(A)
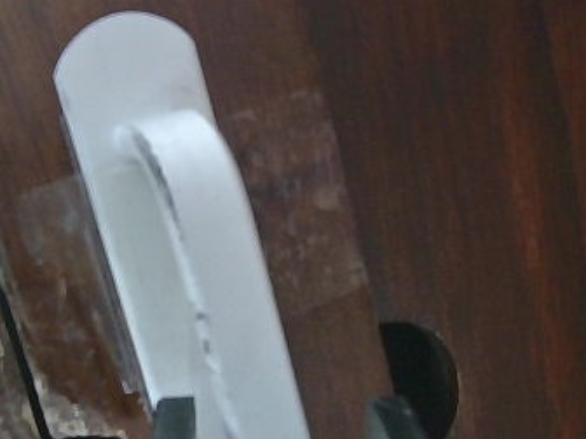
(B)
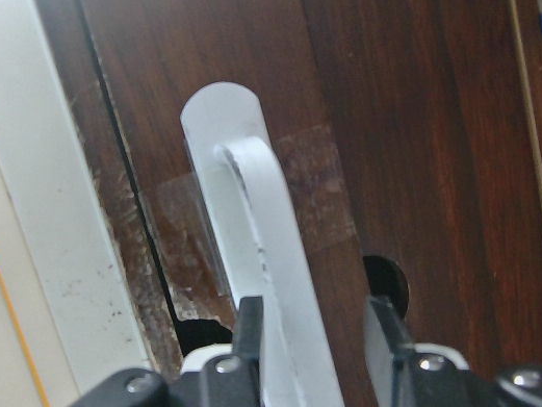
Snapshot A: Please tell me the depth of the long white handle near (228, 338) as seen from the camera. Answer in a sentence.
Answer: It's roughly 0.145 meters from the lens.
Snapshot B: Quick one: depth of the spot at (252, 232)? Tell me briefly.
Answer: 0.159 meters from the camera.
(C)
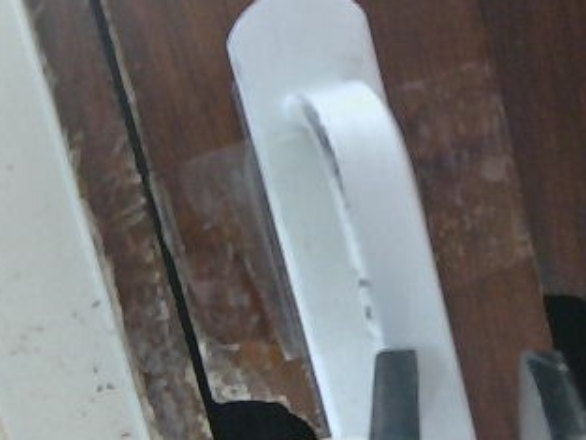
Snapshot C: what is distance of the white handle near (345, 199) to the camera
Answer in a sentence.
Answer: It's roughly 0.159 meters from the lens.
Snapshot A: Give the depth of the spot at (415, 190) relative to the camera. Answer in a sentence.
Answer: It's 0.198 meters away.
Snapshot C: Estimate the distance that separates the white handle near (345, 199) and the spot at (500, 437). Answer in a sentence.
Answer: I get 0.084 meters.
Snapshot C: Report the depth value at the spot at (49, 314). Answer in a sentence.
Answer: It's about 0.190 meters away.
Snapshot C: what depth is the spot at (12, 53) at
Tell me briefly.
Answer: Close to 0.180 meters.
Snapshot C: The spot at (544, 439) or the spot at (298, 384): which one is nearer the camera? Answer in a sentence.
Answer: The closer one is the spot at (544, 439).
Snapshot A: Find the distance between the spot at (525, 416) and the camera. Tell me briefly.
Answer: Around 0.216 meters.
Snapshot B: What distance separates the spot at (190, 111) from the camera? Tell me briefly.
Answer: Approximately 0.176 meters.
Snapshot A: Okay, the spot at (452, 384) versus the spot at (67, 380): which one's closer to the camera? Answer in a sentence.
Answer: The spot at (67, 380) sits closer.
